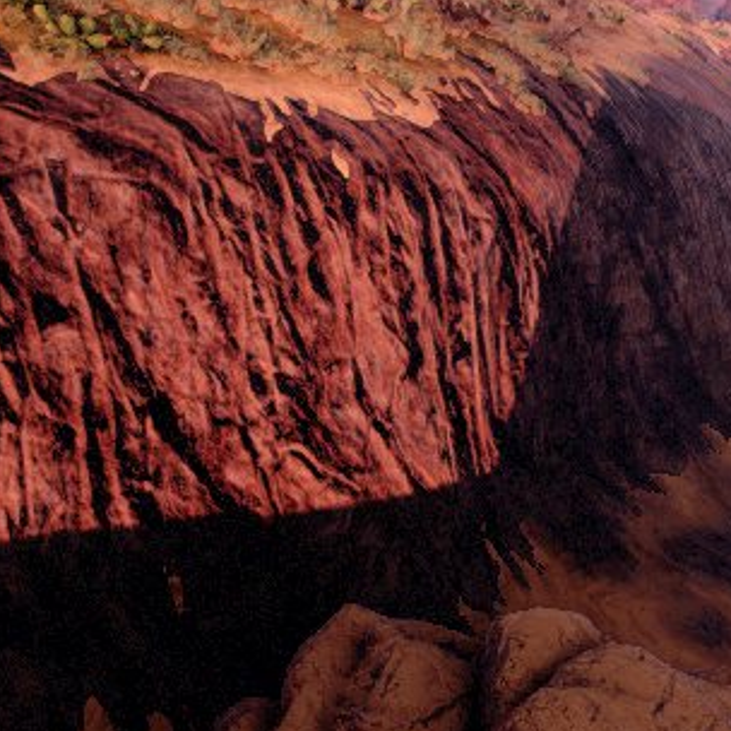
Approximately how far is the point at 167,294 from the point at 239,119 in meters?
2.03

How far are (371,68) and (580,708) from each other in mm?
7895

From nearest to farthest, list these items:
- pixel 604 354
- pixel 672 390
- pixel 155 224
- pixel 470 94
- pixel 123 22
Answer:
pixel 155 224 → pixel 123 22 → pixel 470 94 → pixel 604 354 → pixel 672 390

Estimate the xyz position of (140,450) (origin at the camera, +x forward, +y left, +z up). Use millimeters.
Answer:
(6775, 1869, -700)

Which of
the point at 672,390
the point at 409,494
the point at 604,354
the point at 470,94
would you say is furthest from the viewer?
the point at 672,390

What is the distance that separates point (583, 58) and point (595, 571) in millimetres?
9791

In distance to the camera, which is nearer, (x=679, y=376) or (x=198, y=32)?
(x=198, y=32)

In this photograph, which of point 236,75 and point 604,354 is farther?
point 604,354

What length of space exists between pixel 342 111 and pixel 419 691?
607cm

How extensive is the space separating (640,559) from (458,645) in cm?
416

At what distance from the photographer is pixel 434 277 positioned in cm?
851

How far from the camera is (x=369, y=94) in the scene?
9290 mm

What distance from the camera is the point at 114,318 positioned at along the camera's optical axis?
6.73 metres

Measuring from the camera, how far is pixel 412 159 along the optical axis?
8542 mm

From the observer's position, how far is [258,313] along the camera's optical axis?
7.36 meters

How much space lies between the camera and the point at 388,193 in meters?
8.17

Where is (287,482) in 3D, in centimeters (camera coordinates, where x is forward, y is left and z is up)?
(730, 69, -106)

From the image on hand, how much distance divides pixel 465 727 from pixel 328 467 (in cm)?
304

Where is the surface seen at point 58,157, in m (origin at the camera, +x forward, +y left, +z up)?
(6.80, 2.61, 1.81)

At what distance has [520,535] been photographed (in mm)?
8867

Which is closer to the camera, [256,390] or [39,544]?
[39,544]

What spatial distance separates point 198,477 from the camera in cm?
697

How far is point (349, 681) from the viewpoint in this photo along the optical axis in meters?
5.32
